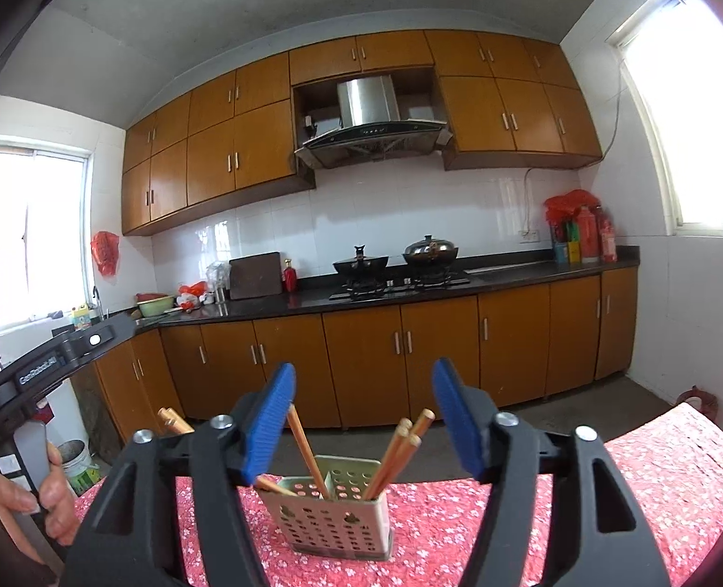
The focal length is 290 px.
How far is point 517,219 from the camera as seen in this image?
177.5 cm

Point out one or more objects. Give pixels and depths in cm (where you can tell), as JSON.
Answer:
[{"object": "kitchen counter", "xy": [527, 273], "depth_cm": 140.6}, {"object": "red floral tablecloth", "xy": [643, 491]}, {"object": "perforated metal utensil holder", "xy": [332, 514], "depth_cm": 22.8}]

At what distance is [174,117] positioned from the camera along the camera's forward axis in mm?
1553

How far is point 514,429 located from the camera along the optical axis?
7.5 centimetres

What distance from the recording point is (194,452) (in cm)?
6.6

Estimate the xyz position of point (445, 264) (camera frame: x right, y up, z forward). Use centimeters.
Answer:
(46.6, 16.0, 155.1)

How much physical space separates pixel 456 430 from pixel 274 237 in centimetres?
206.3

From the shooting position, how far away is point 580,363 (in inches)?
50.93

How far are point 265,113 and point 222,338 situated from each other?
55.38 inches

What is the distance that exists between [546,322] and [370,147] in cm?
141.6

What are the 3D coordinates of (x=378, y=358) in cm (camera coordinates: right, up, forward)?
(8.4, -32.9, 141.7)

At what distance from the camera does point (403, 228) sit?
1.880 metres

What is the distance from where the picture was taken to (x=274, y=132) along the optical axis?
4.938 feet

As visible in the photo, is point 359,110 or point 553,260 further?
point 553,260

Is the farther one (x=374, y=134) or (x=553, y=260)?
(x=553, y=260)

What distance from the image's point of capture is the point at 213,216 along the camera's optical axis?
6.679 feet

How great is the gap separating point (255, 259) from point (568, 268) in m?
2.063
